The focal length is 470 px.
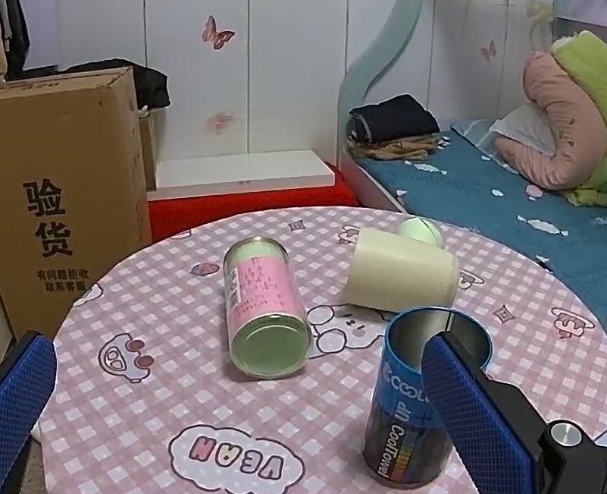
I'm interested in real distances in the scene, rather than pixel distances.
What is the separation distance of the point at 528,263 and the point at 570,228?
2.870ft

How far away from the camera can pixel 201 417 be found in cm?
33.7

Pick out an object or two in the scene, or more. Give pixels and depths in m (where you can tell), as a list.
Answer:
- pink-and-green tin (265,308): 0.358 m
- small green cup (422,232)
- cardboard box (64,194): 1.036 m
- cream cup (402,278): 0.425 m
- blue tin cup (420,395)

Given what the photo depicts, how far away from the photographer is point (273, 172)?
64.78 inches

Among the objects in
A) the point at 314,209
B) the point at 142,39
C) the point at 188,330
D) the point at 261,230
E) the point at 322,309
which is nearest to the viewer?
the point at 188,330

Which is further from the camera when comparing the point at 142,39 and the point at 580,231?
the point at 142,39

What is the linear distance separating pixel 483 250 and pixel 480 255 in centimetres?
1.2

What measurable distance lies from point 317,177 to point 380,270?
123.0cm

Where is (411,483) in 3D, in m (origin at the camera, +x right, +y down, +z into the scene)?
(0.077, 0.160, 0.281)

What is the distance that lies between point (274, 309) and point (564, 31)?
87.41 inches

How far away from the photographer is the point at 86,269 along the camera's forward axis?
1147mm

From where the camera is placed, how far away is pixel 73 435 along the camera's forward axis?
0.994 feet

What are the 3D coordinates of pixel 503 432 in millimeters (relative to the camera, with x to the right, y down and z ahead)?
(39, 35, 78)

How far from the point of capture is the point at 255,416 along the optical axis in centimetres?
34.2

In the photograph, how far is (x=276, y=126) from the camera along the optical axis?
1817mm

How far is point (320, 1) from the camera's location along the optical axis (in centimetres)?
161.5

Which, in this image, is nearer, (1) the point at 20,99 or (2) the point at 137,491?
(2) the point at 137,491

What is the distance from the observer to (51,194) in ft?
3.370
